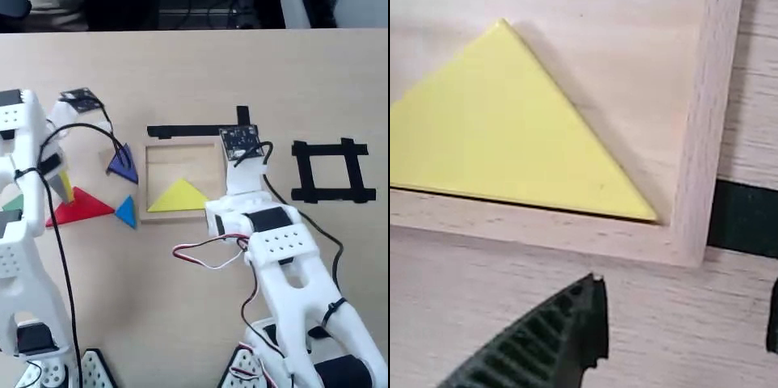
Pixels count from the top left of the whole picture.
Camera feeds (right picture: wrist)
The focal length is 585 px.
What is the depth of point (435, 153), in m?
0.159
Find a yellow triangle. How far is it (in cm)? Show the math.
Pixel: (496, 133)
Edges: (485, 200), (509, 24)
Span in pixels = √((509 - 485)² + (200 - 24)²) = 178 px
True span ≈ 4.8 cm
Depth = focal length · true span / span in pixels = 585 · 4.8 / 178 = 15.8 cm
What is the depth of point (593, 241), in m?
0.159
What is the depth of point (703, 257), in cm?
16.5
